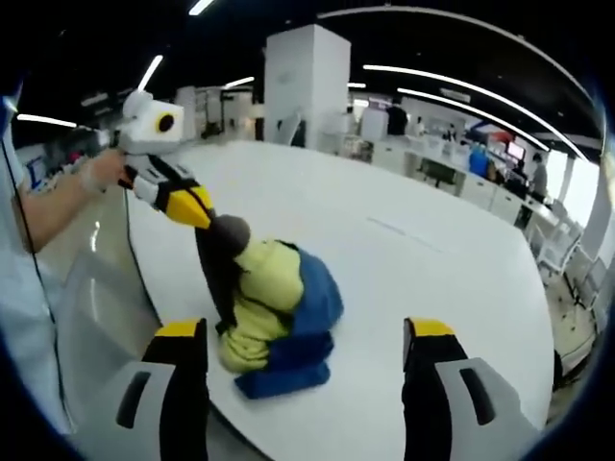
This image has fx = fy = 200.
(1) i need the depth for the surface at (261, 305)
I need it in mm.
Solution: 224 millimetres
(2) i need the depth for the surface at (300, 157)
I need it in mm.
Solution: 1158 millimetres
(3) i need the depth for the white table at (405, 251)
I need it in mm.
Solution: 459 millimetres
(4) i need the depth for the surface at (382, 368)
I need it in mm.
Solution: 228 millimetres
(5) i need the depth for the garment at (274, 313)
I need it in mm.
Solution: 226 millimetres
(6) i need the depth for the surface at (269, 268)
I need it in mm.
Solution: 212 millimetres
